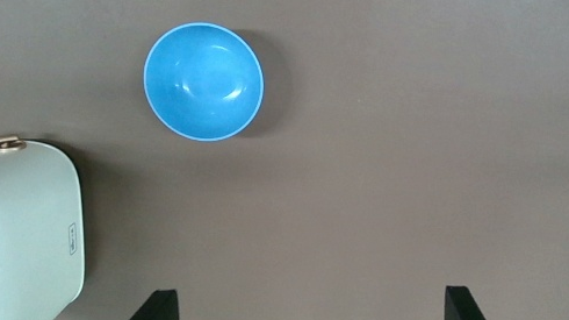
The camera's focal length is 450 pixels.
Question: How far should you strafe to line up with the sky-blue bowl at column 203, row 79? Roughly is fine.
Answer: 16 cm left.

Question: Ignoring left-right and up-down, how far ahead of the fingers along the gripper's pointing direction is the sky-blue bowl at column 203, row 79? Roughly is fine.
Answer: Around 40 cm to go.

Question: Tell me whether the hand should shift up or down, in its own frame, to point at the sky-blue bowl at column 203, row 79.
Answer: The gripper should go up.

